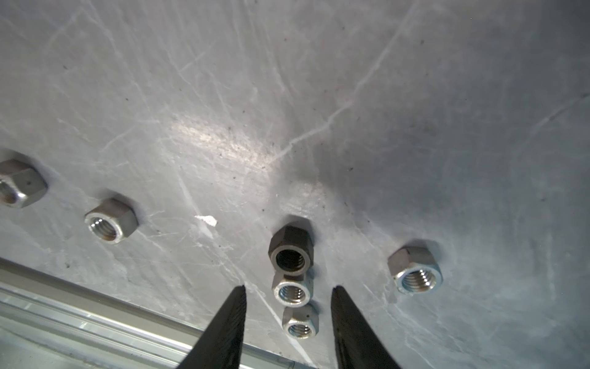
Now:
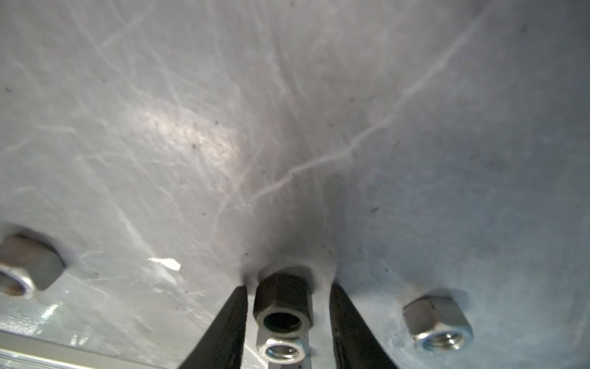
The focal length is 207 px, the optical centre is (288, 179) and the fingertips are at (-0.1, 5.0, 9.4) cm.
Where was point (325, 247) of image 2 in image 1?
[319, 202]
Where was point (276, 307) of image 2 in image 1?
[284, 245]
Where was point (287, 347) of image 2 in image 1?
[295, 288]
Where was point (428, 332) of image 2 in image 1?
[404, 271]
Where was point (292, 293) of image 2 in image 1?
[297, 237]
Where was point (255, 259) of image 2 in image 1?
[269, 214]
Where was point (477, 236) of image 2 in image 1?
[431, 188]
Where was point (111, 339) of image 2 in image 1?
[160, 295]
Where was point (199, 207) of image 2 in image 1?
[231, 172]
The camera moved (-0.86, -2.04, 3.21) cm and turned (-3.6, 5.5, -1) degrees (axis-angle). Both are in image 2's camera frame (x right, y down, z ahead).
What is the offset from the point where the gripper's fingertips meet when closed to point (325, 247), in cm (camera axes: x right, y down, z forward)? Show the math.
Same point in image 1: (319, 202)
Lens distortion: small
Without the rotation = (319, 202) rotated by (3.6, -5.5, 1) degrees = (299, 189)
Shift in y = 189 - 247 = -58 px
Pixels from centre = 189 - 179 = 10 px
Depth = (focal length × move down - pixels from centre × move ahead) / shift = (207 × (-2.04) - 10 × 3.21) / (-58) = (-422.28 - 32.1) / (-58) = -454.38 / (-58) = 7.8 cm
Right of the camera ≈ 1.4 cm
Down from the camera ≈ 2.4 cm
From the fingertips = (right, down, depth) - fingertips = (1.4, 2.4, 7.8) - (-0.1, 5.0, 9.4) = (1.5, -2.6, -1.6) cm
Would closing now pinch that exact spot? no
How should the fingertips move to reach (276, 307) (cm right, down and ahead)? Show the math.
Same point in image 1: (284, 245)
Lens distortion: small
Without the rotation = (284, 245) rotated by (3.6, -5.5, 1) degrees = (263, 231)
Shift in y = 231 - 307 = -76 px
Pixels from centre = 231 - 179 = 52 px
Depth = (focal length × move down - pixels from centre × move ahead) / shift = (207 × (-2.04) - 52 × 3.21) / (-76) = (-422.28 - 166.92) / (-76) = -589.2 / (-76) = 7.8 cm
Right of the camera ≈ -0.5 cm
Down from the camera ≈ 4.5 cm
From the fingertips = (right, down, depth) - fingertips = (-0.5, 4.5, 7.8) - (-0.1, 5.0, 9.4) = (-0.4, -0.5, -1.6) cm
Would closing now pinch that exact spot? maybe
